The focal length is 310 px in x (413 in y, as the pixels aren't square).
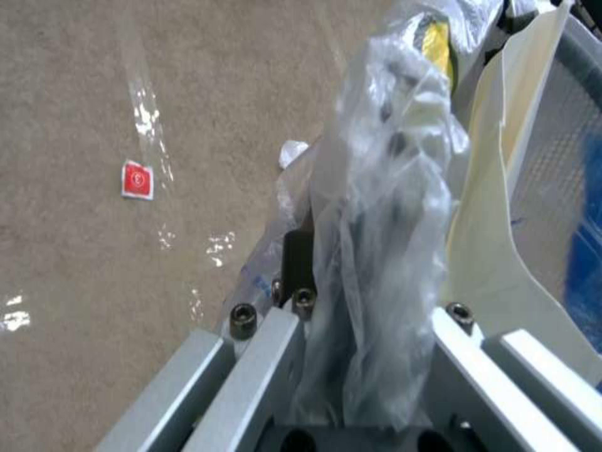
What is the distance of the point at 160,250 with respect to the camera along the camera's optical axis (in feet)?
1.611

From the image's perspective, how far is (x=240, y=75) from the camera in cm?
69.2

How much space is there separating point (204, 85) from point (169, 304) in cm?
35.4

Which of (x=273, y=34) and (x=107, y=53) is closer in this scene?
(x=107, y=53)

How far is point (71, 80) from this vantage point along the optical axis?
1.703 ft

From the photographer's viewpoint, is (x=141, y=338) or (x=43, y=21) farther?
(x=43, y=21)

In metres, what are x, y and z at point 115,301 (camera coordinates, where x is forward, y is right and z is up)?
(0.440, -0.270, -0.082)

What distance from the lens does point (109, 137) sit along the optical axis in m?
0.515

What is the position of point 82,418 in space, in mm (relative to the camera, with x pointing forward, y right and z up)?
(381, -276, -181)

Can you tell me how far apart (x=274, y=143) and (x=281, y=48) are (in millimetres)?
236

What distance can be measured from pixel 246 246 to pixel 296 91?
349 mm

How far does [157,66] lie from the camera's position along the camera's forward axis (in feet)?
1.983

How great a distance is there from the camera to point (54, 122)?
1.589 ft

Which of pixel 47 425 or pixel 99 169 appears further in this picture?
pixel 99 169

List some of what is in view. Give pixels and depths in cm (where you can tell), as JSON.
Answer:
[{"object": "red square packet", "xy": [137, 179], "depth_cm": 50.8}, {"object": "clear bag", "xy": [382, 207]}]

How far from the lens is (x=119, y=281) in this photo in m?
0.451

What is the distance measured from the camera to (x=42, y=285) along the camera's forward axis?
0.409 m

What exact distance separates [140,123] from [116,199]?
0.122 metres
